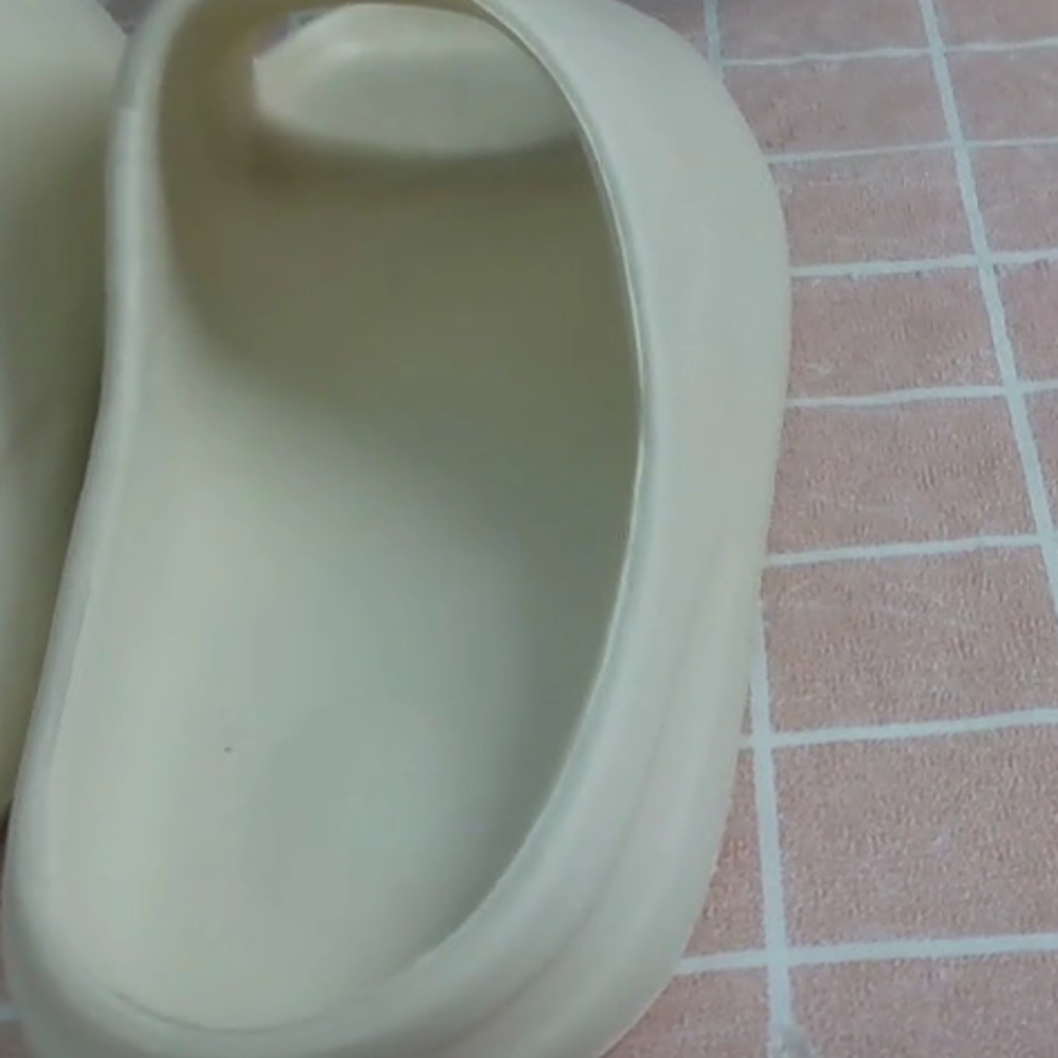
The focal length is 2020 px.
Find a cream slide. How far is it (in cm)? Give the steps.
Position in the image: (389, 739)
Endpoints: (78, 513), (756, 611)
Apparent size = sqrt((756 - 78)^2 + (611 - 513)^2) = 685 px
Real size ≈ 9.9 cm
Distance = focal length * real size / apparent size = 2020 * 9.9 / 685 = 29.2 cm
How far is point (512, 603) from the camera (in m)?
0.30
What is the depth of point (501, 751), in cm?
27.9
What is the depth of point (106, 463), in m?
0.30
